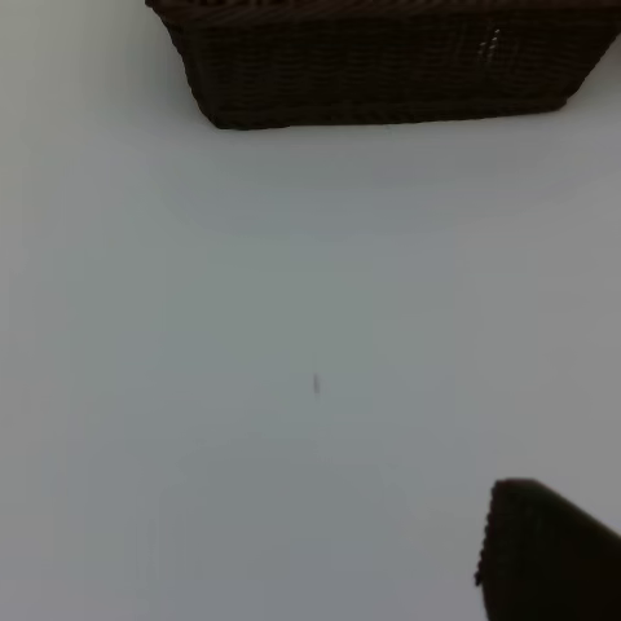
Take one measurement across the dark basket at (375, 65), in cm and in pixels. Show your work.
Physical size ≈ 23.3 cm
Opposite edges: (184, 65), (595, 65)
Size in pixels = 595 - 184 = 411 px
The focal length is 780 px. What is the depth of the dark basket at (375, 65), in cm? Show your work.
Depth = focal length × physical size / size in pixels = 780 × 23.3 / 411 = 44.2 cm
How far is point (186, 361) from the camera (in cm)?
39.6
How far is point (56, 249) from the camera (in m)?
0.440
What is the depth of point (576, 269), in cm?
43.3
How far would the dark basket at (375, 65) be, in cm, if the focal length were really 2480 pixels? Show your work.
Depth = focal length × physical size / size in pixels = 2480 × 23.3 / 411 = 140.6 cm
